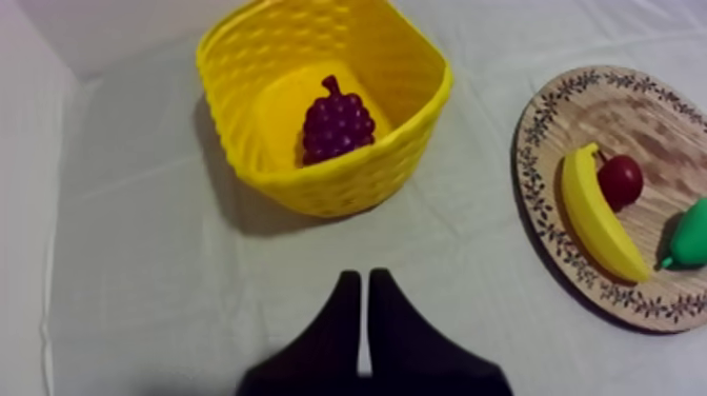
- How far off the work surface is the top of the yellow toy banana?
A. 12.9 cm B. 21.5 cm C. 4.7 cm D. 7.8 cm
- C. 4.7 cm
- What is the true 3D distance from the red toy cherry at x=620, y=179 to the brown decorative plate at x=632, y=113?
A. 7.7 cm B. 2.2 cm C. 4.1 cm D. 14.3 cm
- D. 14.3 cm
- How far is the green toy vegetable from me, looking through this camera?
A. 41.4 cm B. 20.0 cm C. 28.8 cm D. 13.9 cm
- C. 28.8 cm
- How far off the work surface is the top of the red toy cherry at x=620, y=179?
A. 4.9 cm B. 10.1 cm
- A. 4.9 cm
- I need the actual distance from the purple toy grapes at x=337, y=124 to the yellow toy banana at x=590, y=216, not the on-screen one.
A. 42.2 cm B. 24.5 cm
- B. 24.5 cm
